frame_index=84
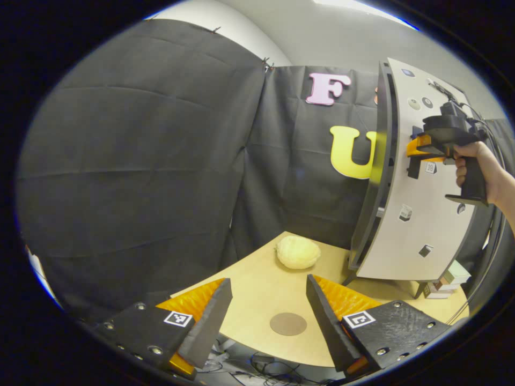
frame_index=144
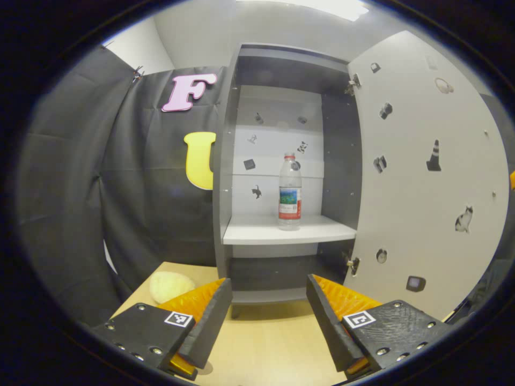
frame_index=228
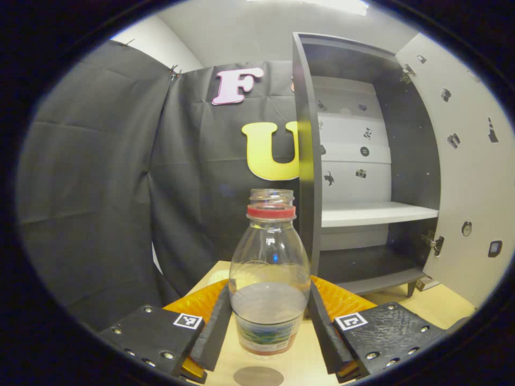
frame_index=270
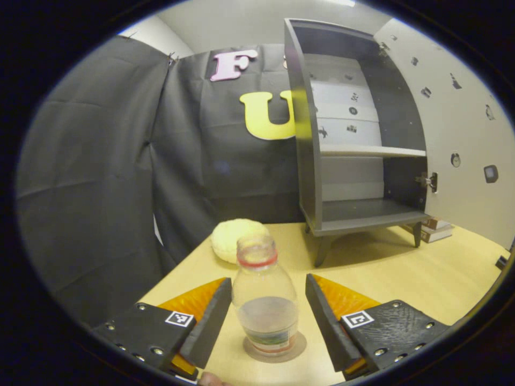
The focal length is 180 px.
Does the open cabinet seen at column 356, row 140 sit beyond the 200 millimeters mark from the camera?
Yes
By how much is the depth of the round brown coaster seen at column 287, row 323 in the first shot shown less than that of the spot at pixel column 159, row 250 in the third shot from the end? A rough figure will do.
412 millimeters
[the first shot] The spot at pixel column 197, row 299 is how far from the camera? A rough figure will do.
98 millimeters
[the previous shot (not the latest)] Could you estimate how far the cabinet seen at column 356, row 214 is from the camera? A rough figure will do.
349 millimeters
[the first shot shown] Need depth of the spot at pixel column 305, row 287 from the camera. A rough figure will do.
506 millimeters
